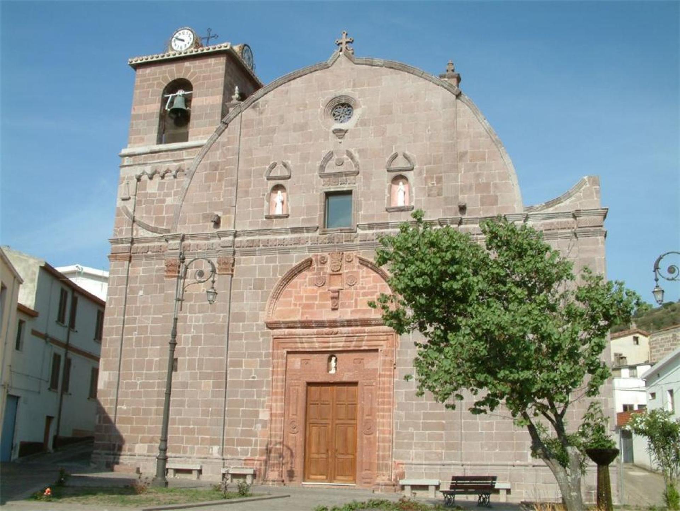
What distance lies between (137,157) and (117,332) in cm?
662

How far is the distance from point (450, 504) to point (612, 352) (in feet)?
126

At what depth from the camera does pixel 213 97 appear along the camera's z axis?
2881cm

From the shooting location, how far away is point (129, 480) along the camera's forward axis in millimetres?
21516

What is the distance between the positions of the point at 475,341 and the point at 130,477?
42.9 feet

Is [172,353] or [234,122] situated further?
[234,122]

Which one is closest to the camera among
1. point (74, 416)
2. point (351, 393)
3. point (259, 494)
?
point (259, 494)

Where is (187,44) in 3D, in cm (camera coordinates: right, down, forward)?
(-580, -805, 3022)

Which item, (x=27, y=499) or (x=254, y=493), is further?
(x=254, y=493)

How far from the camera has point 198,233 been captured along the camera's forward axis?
2586cm

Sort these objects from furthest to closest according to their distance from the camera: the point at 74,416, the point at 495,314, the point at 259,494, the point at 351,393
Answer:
the point at 74,416 → the point at 351,393 → the point at 259,494 → the point at 495,314

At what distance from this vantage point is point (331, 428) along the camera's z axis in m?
23.3

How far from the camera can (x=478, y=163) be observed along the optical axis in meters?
24.0

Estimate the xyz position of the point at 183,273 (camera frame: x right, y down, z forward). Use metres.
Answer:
(-4.56, 0.53, 23.16)

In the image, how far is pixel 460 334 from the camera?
578 inches

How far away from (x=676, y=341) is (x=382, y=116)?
28.3m

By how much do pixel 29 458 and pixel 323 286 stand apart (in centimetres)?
1364

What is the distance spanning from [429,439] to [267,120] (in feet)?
38.2

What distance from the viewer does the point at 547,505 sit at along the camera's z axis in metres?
16.5

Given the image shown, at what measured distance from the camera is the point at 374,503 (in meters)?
16.3

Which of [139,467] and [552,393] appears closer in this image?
[552,393]

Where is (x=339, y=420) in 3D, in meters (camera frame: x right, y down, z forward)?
(-0.03, 4.87, 23.33)

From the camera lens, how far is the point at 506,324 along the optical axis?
46.0 feet
